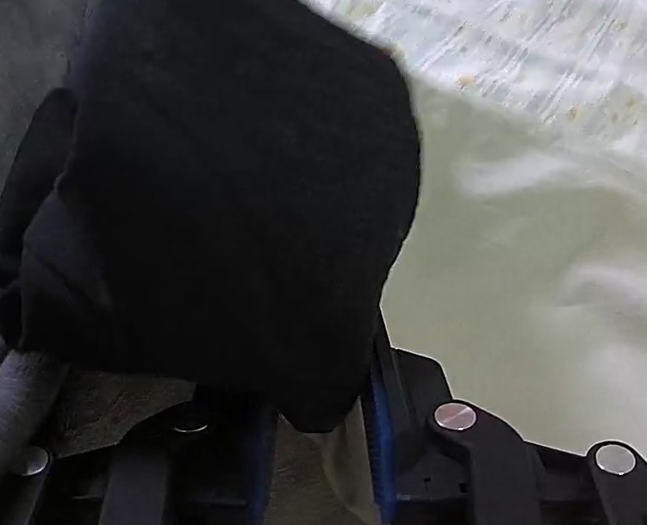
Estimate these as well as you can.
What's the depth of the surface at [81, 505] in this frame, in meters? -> 0.066 metres.
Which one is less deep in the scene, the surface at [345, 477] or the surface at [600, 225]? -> The surface at [345, 477].
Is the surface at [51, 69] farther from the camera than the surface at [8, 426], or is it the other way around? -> The surface at [51, 69].
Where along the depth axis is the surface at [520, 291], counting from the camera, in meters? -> 0.181 metres.
